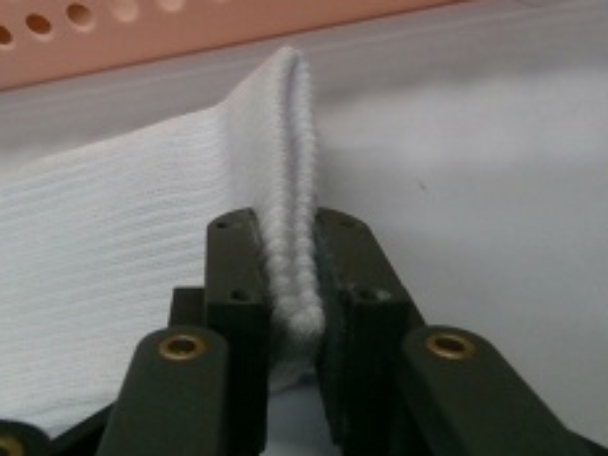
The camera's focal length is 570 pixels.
- distance from camera to point <585, 331> (cm): 10.3
- point <585, 331> distance from point <197, 203> (cm): 7.3
- point <197, 203> depth from viewpoint (cm): 11.0
- farther from viewpoint point <355, 103> vs point <570, 203>: point <355, 103>
- depth of point <433, 200> (cm): 12.6
- point <58, 286> depth (from camera) (cm): 11.0
